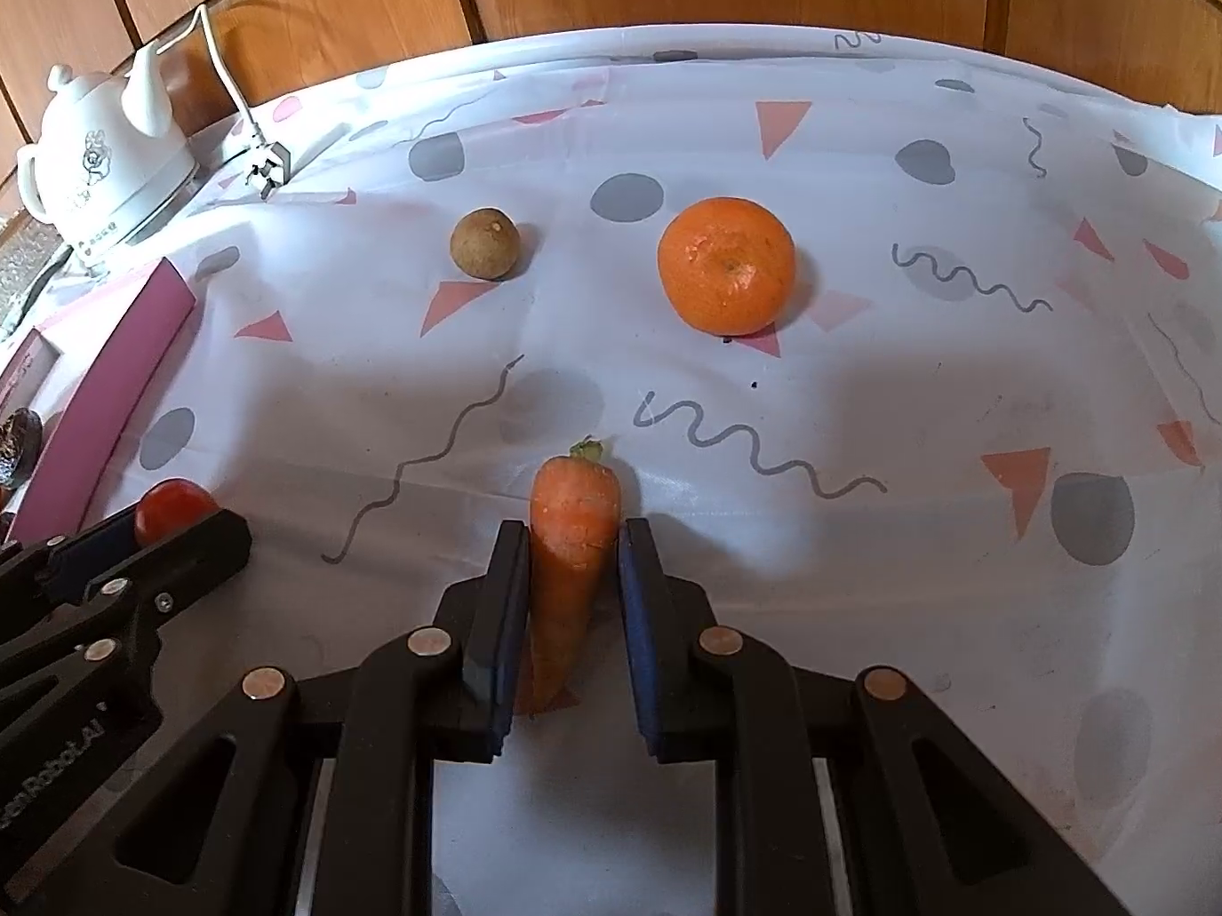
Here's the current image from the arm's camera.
### Scanning the image from left to right, is the red tomato at (x=177, y=502) passed before the carrot at (x=572, y=494)?
yes

### If this shot were printed on clear film and looked at from the front, would the red tomato at (x=177, y=502) appear on the right or left of the small tan fruit at (x=483, y=242)?
left

